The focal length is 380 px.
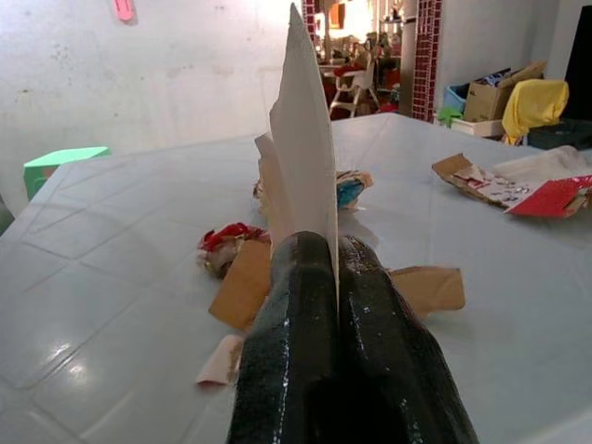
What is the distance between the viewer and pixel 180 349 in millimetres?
252

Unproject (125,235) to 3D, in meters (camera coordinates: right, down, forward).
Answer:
(-0.193, 0.015, 0.427)

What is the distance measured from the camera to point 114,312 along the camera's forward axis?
0.296m

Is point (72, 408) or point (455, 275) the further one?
point (455, 275)

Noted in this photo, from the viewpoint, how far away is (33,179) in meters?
1.341

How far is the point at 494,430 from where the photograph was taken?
0.185m

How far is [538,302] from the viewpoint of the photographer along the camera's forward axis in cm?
26.7

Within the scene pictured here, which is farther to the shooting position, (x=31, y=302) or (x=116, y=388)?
(x=31, y=302)

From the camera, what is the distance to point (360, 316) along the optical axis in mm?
65

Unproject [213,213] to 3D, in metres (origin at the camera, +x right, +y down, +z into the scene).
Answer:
(-0.101, -0.010, 0.462)

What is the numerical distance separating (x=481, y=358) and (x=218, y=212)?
0.329m

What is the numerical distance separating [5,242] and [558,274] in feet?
1.821

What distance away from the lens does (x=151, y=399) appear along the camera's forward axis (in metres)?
0.217

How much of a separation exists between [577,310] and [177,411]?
267 mm

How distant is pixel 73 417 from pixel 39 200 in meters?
0.452

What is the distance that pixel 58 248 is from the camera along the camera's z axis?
409 mm

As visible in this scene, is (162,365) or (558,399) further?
(162,365)

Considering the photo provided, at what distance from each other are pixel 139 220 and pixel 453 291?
367 millimetres

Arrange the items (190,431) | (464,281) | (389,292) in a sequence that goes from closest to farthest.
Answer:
(389,292)
(190,431)
(464,281)

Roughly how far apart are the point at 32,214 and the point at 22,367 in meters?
0.329

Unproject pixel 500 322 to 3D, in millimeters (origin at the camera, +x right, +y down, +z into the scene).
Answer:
(136, 67, 251)

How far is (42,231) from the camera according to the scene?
45.5 centimetres

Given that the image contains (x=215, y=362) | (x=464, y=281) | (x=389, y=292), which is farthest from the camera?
(x=464, y=281)
